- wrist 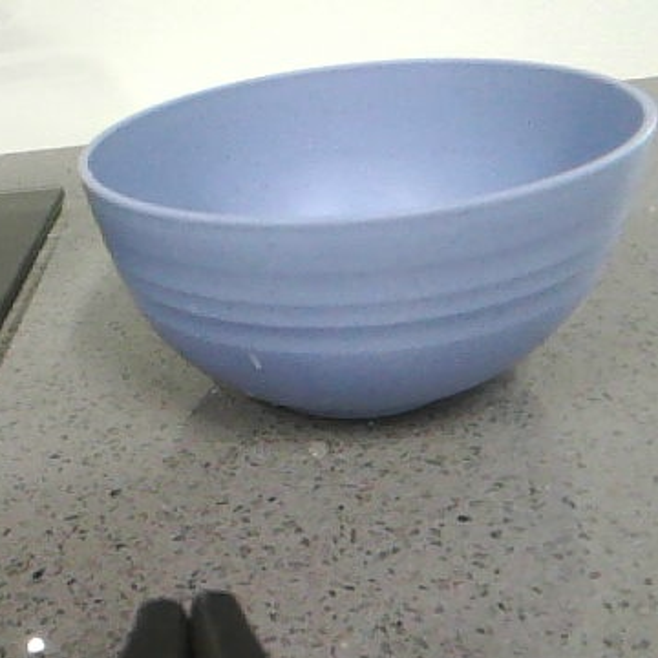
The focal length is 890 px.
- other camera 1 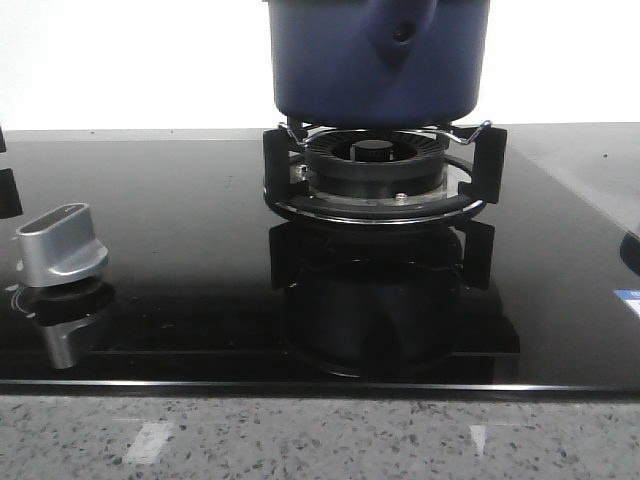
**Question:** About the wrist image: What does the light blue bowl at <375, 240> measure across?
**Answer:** ~0.121 m.

